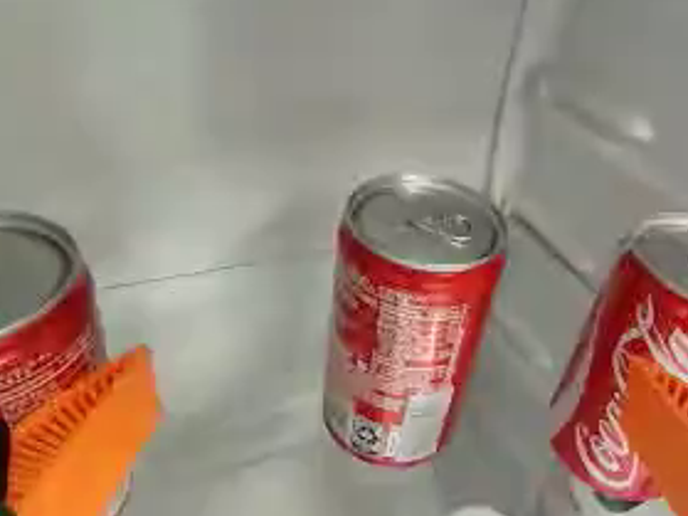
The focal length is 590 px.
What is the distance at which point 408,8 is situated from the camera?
0.976 ft

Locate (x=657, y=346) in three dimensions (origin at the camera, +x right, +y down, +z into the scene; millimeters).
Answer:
(102, 29, 184)

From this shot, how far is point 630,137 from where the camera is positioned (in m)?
0.280

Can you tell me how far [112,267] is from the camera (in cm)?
32.0

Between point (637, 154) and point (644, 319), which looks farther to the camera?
point (637, 154)

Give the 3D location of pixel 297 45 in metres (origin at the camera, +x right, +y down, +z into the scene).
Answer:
(-0.022, -0.104, 0.289)

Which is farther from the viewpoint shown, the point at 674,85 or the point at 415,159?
the point at 415,159

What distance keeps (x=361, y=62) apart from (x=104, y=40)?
12.1 cm

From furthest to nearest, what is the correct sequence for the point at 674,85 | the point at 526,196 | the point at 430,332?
the point at 526,196, the point at 674,85, the point at 430,332

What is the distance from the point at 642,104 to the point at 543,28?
0.257 feet

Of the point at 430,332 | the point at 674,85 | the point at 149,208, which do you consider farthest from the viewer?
the point at 149,208

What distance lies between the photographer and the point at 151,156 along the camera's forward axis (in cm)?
29.7

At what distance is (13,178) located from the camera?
28.0 cm

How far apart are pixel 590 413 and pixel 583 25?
200 mm

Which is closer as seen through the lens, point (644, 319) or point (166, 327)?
point (644, 319)

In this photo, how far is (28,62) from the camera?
25.7 cm

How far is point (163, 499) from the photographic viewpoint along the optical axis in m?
0.380

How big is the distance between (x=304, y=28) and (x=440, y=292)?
0.174 metres

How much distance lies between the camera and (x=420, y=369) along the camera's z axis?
0.600ft

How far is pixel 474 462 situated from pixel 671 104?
10.61 inches

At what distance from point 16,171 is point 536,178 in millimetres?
275

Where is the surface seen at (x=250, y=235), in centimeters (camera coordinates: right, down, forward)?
(-5.2, -1.2, 33.9)

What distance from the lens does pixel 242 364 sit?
1.244 ft
